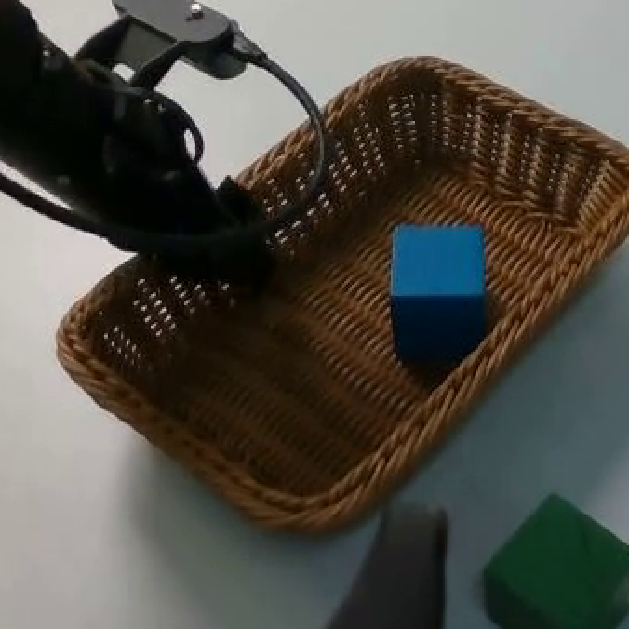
- distant one of the basket, the green cube at (561, 583): The basket
- breadth of the blue cube at (436, 287): 0.049 metres
- the basket at (278, 393) → the green cube at (561, 583) length: 0.200 metres
- the blue cube at (436, 287) range from camera: 0.584 metres
- est. length of the blue cube at (436, 287): 0.074 metres
